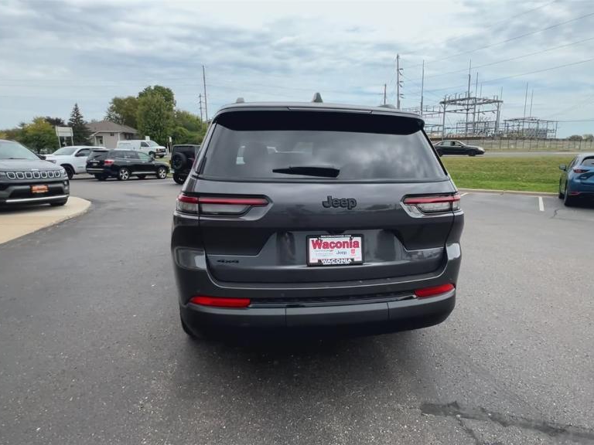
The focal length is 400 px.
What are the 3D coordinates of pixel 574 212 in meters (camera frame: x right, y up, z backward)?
(6.75, 0.25, -9.41)

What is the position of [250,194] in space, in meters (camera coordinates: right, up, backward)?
(-0.25, 0.16, -2.26)

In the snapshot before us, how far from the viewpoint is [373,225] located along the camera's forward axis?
2.35 meters

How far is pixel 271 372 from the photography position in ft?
9.17

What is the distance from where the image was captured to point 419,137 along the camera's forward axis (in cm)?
276

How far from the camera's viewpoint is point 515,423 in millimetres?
2212

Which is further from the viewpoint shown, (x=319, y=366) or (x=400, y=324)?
(x=319, y=366)

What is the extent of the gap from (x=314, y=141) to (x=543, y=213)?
8801 millimetres

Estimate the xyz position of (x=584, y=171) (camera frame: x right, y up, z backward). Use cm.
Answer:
(707, 125, -949)

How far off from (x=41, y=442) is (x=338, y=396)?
163 cm

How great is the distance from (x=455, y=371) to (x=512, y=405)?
1.44ft

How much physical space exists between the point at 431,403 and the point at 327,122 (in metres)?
1.88

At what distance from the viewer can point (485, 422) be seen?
87.6 inches

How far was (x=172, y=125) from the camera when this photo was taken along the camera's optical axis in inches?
2764

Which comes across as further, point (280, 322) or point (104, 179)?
point (104, 179)

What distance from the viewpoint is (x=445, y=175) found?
8.73 feet

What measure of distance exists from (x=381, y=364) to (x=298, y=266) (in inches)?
45.0

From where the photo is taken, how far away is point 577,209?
9.74 m

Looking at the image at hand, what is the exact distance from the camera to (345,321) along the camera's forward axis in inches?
91.2

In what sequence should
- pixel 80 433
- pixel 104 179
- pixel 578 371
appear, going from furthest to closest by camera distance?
pixel 104 179 → pixel 578 371 → pixel 80 433

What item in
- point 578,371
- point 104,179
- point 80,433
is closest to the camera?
point 80,433

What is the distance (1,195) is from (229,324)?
8.81 meters

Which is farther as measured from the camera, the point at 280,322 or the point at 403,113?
the point at 403,113
